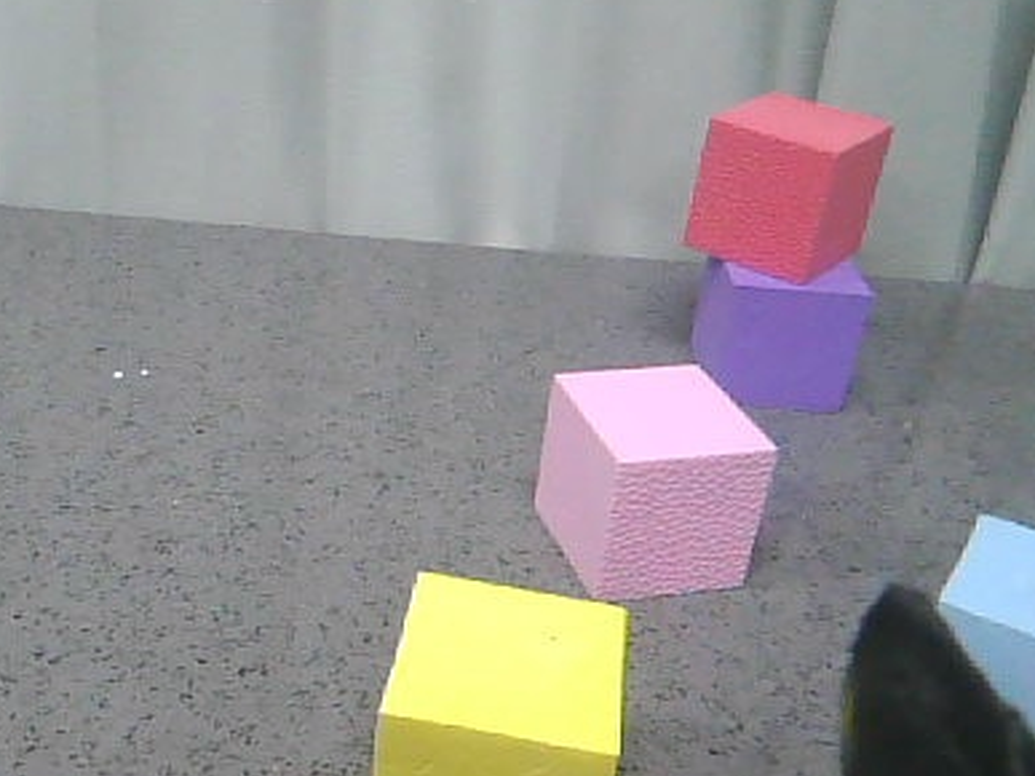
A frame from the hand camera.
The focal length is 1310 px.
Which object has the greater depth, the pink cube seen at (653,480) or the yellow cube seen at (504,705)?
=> the pink cube
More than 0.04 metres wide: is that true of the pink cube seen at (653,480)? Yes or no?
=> yes
